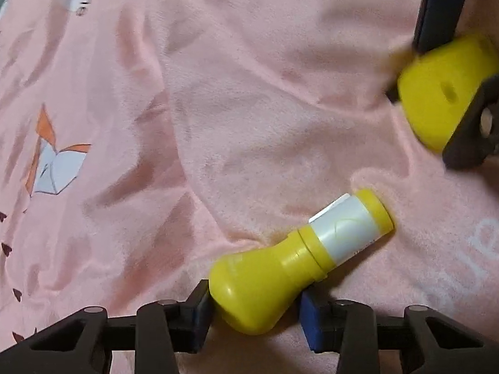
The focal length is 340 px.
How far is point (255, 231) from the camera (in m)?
0.160
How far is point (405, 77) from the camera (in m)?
0.135
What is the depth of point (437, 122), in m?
0.120
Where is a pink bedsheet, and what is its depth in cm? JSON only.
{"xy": [212, 88], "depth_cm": 16.6}
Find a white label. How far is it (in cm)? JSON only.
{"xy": [346, 229], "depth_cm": 12.6}
